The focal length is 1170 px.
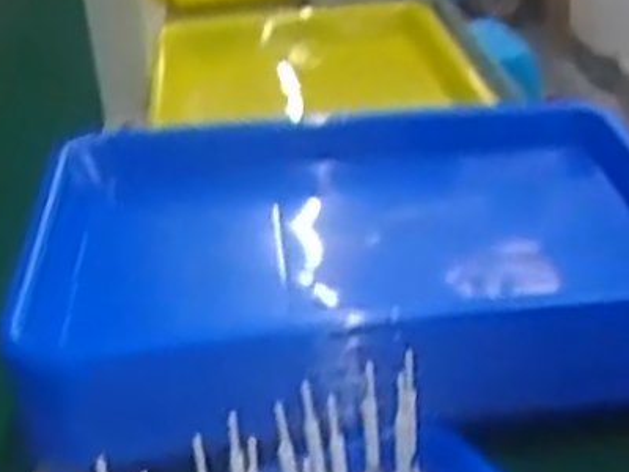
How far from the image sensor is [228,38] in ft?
4.099

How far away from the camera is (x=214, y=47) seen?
1265mm

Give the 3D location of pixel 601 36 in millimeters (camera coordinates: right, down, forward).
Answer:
(662, -461, 2646)

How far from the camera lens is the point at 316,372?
494mm

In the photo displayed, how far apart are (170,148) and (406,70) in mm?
364

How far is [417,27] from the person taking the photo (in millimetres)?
1007

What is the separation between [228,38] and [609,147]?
64.5cm

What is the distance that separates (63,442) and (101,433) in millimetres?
18

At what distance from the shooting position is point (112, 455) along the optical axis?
1.646 ft

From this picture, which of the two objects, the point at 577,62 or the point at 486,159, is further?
the point at 577,62

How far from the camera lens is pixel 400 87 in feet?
3.385

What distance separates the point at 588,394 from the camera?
51.2 centimetres

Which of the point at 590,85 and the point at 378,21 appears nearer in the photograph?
the point at 378,21

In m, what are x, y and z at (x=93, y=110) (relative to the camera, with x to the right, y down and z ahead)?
(-0.162, -0.093, 0.894)

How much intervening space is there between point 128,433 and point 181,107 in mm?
845

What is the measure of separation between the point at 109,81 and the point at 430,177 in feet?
0.943

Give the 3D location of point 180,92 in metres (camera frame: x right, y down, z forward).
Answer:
(-0.145, -0.157, 1.303)

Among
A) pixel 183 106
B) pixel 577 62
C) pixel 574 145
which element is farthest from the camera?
pixel 577 62

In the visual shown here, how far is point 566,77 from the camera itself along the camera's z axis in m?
2.804

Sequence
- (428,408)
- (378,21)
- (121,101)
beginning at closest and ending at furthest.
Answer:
1. (428,408)
2. (121,101)
3. (378,21)

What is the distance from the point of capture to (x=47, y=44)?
887mm

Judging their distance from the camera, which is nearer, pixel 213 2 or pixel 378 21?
pixel 378 21

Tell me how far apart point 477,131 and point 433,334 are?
247 mm
